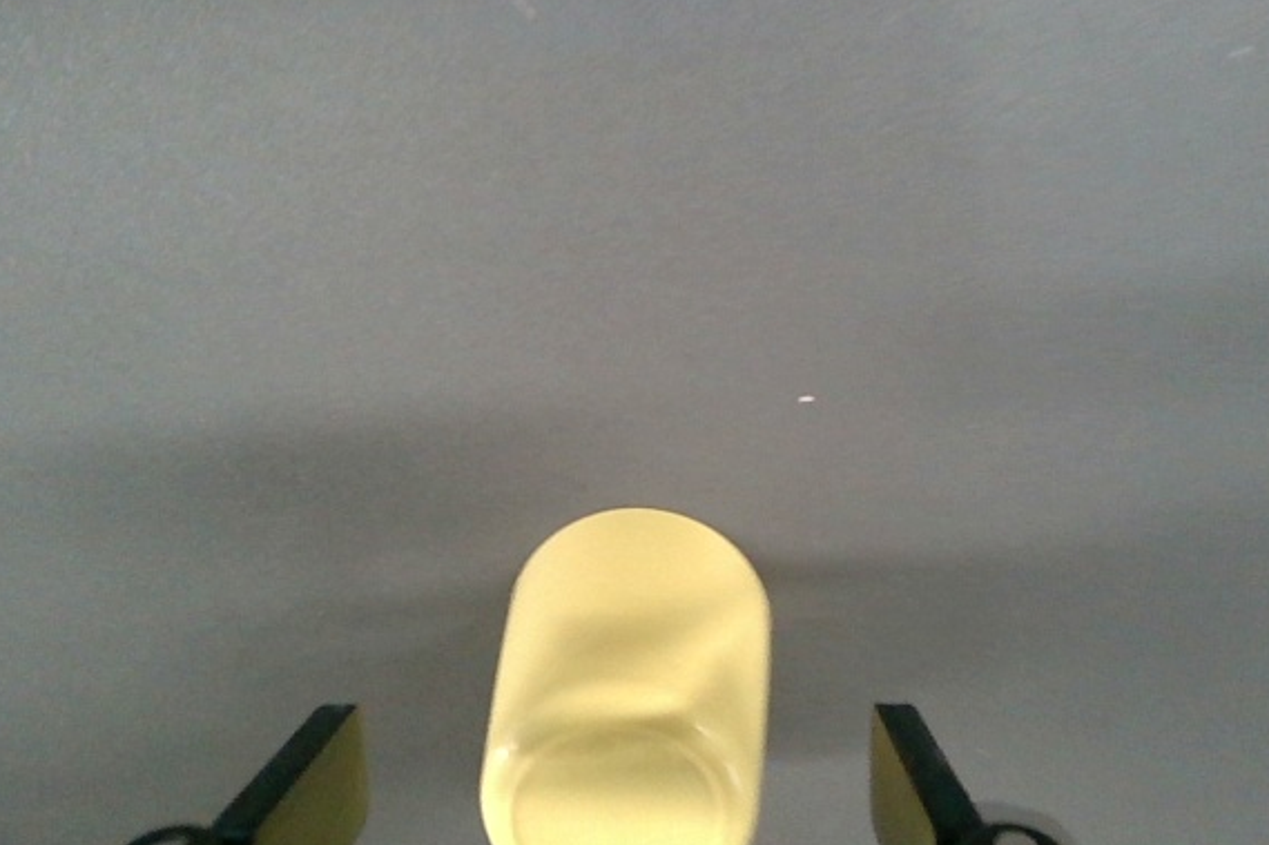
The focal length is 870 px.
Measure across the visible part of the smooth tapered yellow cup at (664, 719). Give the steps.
True size ≈ 6.1 cm
Edges: (493, 699), (763, 732)
Apparent size = sqrt((763 - 493)^2 + (732 - 699)^2) = 272 px
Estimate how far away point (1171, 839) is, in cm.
27.5
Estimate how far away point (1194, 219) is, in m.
0.228
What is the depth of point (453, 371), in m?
0.238
